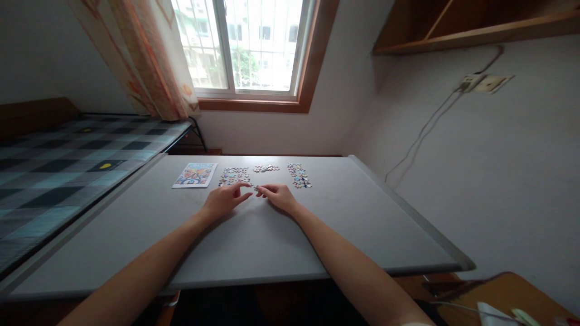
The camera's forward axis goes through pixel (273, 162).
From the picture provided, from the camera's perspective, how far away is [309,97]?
1.096 metres

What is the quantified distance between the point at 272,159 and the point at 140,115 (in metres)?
1.195

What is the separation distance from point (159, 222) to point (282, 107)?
1185mm

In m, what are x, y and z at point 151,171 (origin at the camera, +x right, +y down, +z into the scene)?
(-0.419, 0.039, 0.494)

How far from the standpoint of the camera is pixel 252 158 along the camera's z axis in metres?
0.599

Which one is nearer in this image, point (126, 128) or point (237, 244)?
point (237, 244)

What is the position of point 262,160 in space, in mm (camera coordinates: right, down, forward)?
(-45, -16, 589)

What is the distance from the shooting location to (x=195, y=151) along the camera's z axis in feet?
4.331

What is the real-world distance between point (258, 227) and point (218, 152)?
1.257 metres

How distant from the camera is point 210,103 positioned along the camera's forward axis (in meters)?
1.104

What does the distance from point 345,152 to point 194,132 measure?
1340mm

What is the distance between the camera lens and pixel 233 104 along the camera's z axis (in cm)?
113.7

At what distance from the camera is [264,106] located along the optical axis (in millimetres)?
1149

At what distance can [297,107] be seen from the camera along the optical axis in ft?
3.794

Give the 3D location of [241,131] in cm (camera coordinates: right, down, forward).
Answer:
(-28.5, -38.0, 129.5)

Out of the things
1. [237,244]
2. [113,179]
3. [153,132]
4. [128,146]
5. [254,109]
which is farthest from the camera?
[254,109]

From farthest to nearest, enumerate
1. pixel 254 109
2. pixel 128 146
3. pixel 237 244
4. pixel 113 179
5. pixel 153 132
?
pixel 254 109, pixel 153 132, pixel 128 146, pixel 113 179, pixel 237 244

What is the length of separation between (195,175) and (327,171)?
1.556ft

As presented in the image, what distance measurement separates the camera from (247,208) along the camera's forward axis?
0.384 meters

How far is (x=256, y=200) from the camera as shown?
0.411 m

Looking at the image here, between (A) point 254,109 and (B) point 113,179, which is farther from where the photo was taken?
(A) point 254,109

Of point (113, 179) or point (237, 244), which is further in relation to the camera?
point (113, 179)

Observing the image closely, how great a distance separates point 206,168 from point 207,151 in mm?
991
